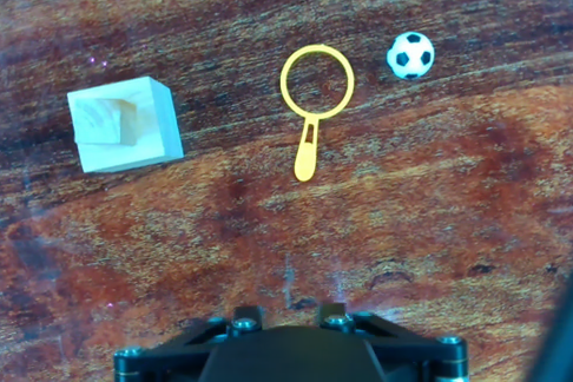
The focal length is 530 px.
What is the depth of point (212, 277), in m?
0.429
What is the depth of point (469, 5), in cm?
41.9
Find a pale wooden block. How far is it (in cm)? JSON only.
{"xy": [125, 125], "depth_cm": 35.1}
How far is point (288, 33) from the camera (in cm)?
42.5
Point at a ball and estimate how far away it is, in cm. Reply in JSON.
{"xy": [412, 54], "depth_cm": 38.9}
